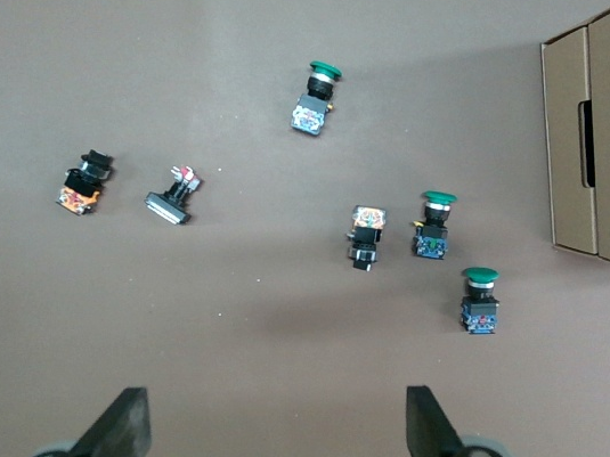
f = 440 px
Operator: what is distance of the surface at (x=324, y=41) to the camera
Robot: 51.9 centimeters.
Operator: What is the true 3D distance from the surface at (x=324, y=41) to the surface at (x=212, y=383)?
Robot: 45.0 centimeters.
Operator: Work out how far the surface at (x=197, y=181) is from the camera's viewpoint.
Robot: 53.0 centimeters.
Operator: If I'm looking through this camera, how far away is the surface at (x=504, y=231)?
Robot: 54.4 centimeters.
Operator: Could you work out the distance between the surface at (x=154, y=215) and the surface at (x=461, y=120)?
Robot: 39.1 centimeters.
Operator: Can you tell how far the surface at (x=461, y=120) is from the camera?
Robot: 52.8 centimeters.
